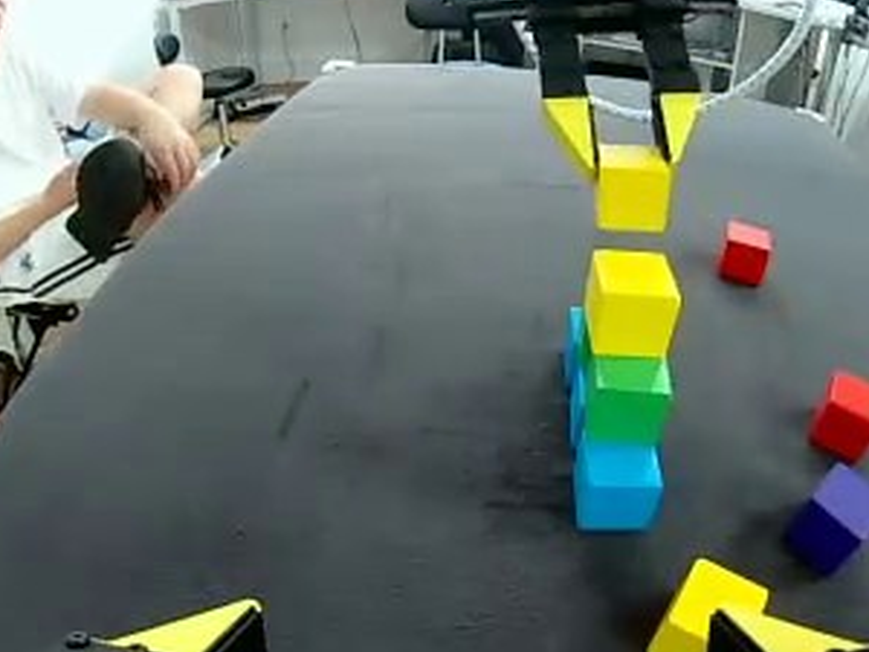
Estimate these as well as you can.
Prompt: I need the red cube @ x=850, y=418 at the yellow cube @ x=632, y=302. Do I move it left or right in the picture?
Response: left

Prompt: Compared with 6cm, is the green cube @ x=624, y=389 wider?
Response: no

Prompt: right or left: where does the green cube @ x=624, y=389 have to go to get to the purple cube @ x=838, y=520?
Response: right

